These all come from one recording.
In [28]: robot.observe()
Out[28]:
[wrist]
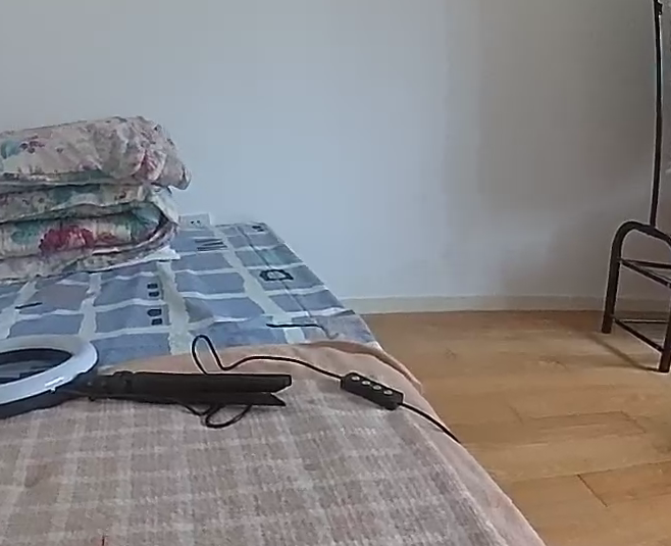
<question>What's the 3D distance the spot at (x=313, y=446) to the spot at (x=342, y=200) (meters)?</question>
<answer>1.47</answer>
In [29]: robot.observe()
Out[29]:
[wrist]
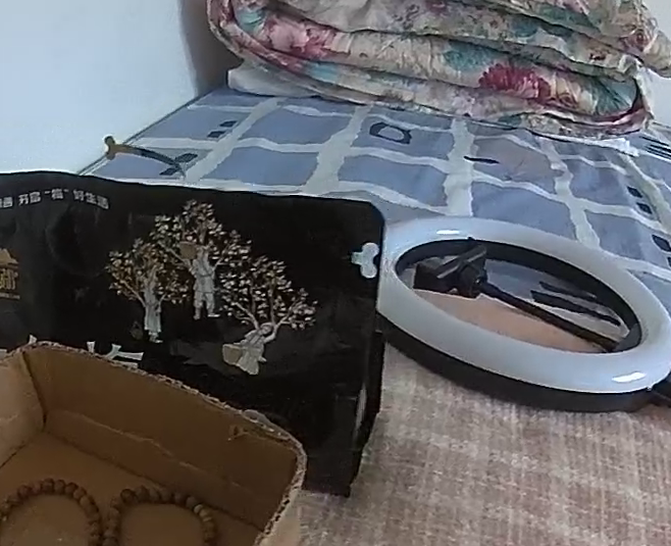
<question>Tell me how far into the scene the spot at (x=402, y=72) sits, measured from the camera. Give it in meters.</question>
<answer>1.00</answer>
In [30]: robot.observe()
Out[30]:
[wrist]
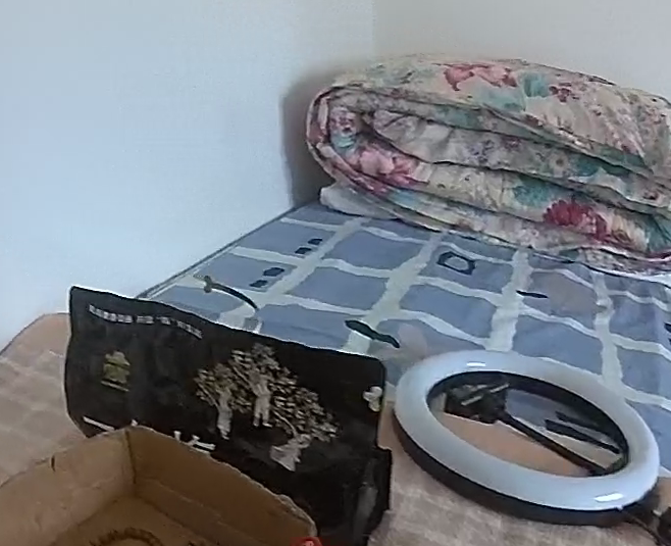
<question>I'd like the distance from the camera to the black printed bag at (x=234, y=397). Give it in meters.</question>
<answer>0.38</answer>
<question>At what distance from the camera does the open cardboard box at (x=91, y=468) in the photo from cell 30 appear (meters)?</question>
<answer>0.38</answer>
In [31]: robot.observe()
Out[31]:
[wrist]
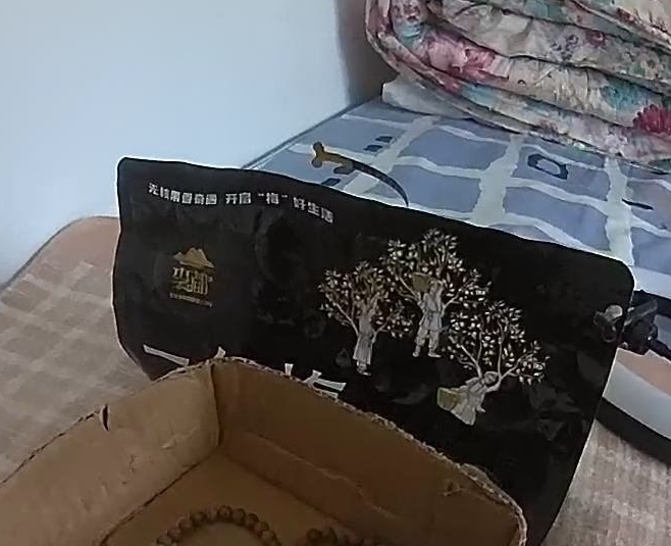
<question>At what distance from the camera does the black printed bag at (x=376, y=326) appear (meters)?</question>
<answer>0.26</answer>
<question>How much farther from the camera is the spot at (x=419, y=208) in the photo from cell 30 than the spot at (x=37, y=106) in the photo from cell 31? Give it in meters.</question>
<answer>0.67</answer>
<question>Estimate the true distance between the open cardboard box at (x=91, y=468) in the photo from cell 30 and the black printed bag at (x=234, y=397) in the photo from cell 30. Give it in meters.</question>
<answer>0.11</answer>
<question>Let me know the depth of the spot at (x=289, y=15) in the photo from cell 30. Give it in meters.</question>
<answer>1.11</answer>
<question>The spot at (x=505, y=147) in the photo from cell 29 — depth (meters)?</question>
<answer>0.90</answer>
